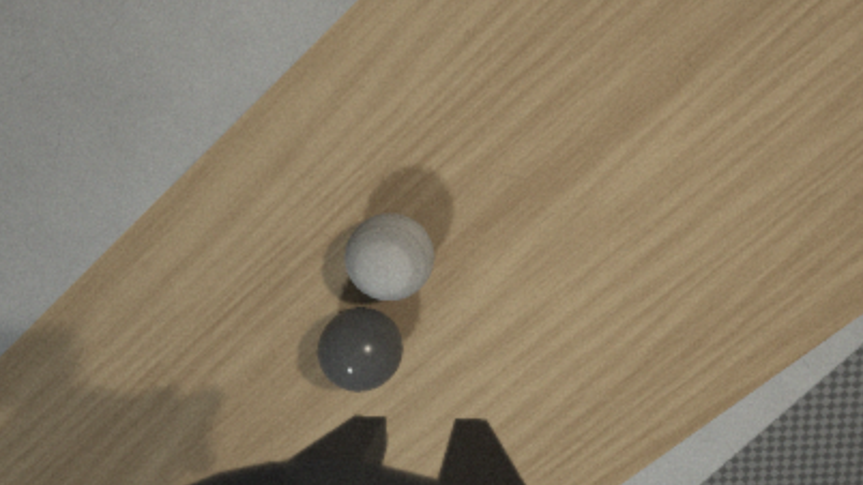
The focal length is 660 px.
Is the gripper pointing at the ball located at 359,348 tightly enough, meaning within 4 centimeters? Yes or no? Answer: no
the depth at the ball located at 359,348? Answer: 31.5 centimeters
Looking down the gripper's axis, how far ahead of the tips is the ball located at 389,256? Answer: 16.8 centimeters
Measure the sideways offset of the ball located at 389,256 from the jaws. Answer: 4.4 centimeters to the left
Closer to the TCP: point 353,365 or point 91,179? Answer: point 353,365
